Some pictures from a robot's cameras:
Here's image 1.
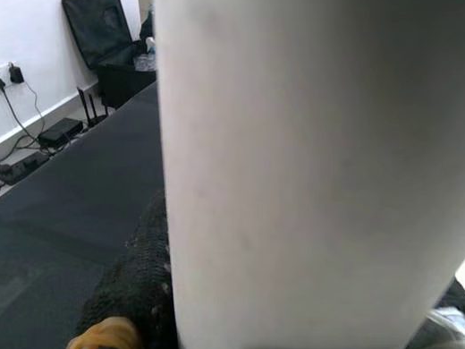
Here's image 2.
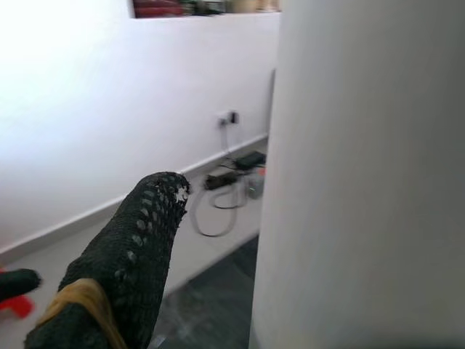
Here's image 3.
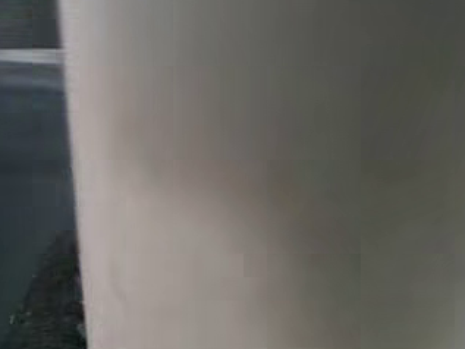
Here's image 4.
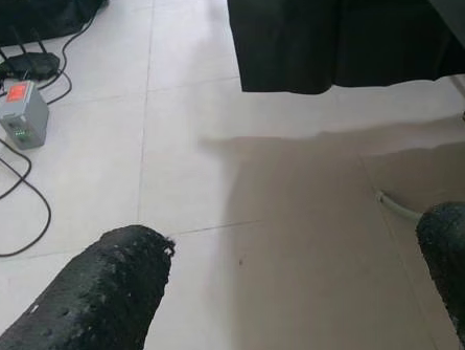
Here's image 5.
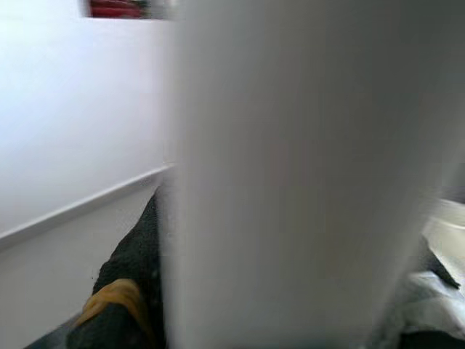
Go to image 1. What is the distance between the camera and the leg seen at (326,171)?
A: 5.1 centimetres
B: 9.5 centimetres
A
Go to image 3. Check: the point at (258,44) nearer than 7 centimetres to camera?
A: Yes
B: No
A
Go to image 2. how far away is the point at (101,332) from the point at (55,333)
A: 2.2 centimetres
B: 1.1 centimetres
A
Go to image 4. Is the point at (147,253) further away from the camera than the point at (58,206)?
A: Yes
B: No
B
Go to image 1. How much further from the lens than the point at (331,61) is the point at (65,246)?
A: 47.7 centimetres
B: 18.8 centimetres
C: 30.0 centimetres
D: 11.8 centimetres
B
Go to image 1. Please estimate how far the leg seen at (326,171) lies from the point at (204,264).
2.4 centimetres
